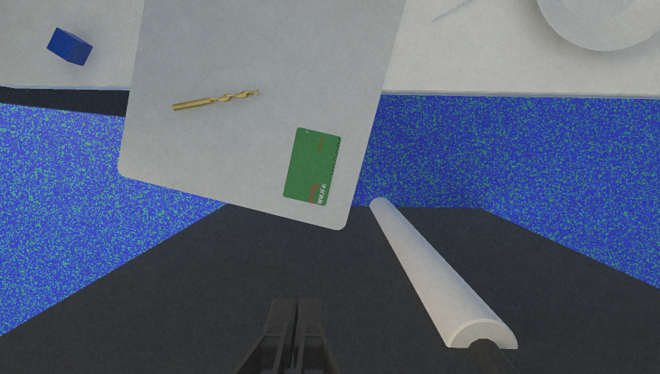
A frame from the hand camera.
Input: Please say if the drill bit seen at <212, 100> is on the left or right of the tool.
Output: Left
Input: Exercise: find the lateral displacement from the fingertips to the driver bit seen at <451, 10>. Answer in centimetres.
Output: Right by 15.2 cm
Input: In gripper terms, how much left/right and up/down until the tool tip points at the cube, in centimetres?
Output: Left by 26.6 cm and up by 15.9 cm
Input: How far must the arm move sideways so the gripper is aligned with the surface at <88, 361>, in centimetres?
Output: Left by 25.5 cm
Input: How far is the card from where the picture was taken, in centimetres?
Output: 39.4 cm
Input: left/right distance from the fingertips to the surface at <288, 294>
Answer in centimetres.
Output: Left by 5.0 cm
